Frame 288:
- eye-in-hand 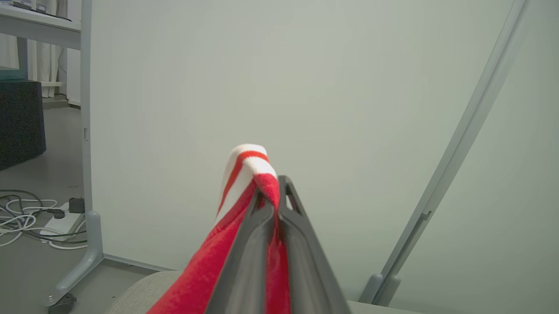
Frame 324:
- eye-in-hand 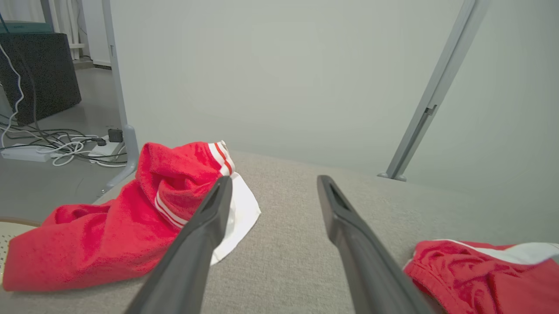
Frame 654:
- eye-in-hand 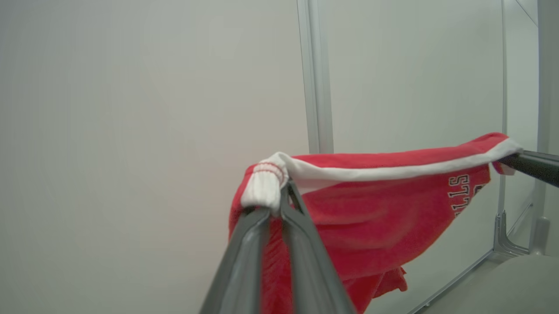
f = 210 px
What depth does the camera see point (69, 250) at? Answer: 26.0 centimeters
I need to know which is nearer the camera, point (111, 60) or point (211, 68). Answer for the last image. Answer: point (111, 60)
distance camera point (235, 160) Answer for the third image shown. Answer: 36.9 centimeters
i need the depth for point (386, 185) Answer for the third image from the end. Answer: 62.3 centimeters
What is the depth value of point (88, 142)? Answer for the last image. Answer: 26.5 centimeters
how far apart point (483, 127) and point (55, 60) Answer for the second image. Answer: 198.3 centimeters
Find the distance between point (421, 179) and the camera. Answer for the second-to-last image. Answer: 78.9 centimeters
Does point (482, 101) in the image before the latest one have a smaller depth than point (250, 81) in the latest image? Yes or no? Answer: no
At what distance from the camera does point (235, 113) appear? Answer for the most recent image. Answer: 36.0 centimeters
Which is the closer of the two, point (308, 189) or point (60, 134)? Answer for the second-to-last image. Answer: point (308, 189)
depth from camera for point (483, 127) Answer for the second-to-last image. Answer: 67.2 centimeters
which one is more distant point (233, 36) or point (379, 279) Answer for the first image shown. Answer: point (379, 279)
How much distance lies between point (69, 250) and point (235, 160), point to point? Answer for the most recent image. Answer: 25.3 centimeters
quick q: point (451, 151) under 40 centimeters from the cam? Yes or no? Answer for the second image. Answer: no
